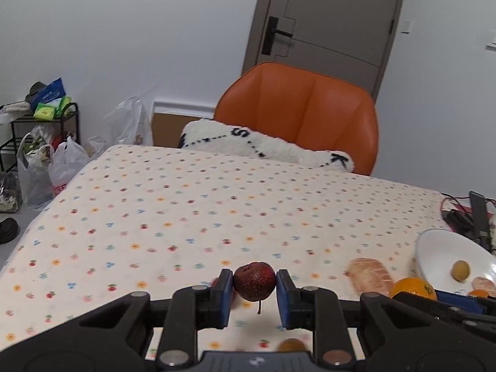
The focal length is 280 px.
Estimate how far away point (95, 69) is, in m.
1.299
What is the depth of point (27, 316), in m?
0.149
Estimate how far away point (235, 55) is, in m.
1.397
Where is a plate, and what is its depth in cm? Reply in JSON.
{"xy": [443, 252], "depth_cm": 30.9}
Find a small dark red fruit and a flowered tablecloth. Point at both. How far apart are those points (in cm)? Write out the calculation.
Small dark red fruit: at (254, 278), depth ≈ 15.0 cm
Flowered tablecloth: at (184, 222), depth ≈ 29.2 cm
Gap across the image ≈ 8.0 cm
Depth gap = 29.2 - 15.0 = 14.2 cm
Straight-line distance = √(gap across the image² + depth gap²) = √(8.0² + 14.2²) = 16.3 cm
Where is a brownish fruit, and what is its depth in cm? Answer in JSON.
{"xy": [291, 344], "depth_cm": 17.4}
